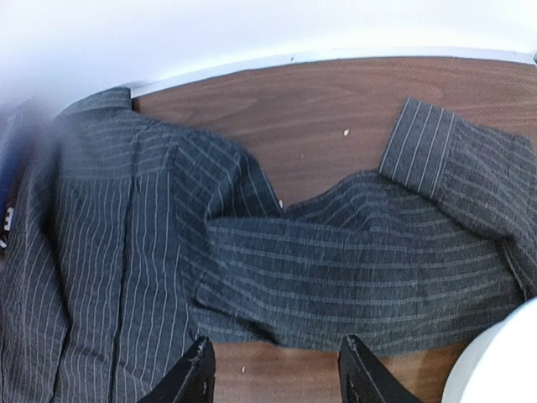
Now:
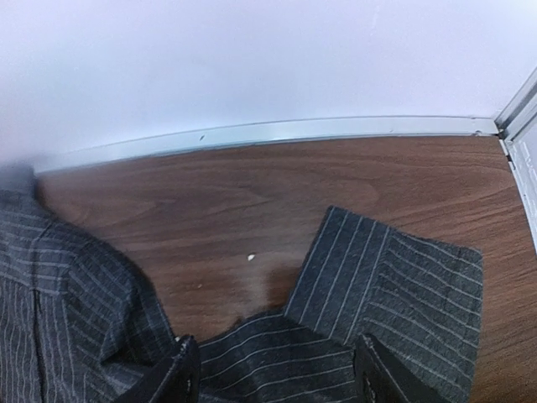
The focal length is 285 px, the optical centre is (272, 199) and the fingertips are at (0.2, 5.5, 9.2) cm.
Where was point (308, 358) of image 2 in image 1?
[404, 200]
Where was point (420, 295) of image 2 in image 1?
[487, 163]
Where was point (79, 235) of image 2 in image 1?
[184, 127]
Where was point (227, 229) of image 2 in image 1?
[324, 114]
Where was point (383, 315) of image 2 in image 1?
[461, 170]
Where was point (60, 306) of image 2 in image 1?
[165, 179]
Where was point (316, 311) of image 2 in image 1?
[406, 165]
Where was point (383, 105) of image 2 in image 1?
[440, 35]
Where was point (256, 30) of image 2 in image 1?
out of view
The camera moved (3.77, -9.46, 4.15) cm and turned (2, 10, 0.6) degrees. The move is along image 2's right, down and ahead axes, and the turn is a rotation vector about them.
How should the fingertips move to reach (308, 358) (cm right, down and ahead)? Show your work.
In image 1: (404, 200)
Lens distortion: too large to triangulate
Depth by eye ≈ 16.5 cm
Right of the camera ≈ 2.3 cm
Down from the camera ≈ 10.4 cm
Offset = (right, down, depth) − fingertips = (2.3, 10.4, 16.5) − (0.2, 5.5, 9.2) = (2.1, 4.9, 7.3) cm
Between the fingers? no
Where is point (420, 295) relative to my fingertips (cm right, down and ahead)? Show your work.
In image 1: (487, 163)
Lens distortion: too large to triangulate
Depth by eye ≈ 17.8 cm
Right of the camera ≈ 10.7 cm
Down from the camera ≈ 6.9 cm
Offset = (right, down, depth) − fingertips = (10.7, 6.9, 17.8) − (0.2, 5.5, 9.2) = (10.5, 1.4, 8.6) cm
Between the fingers? no
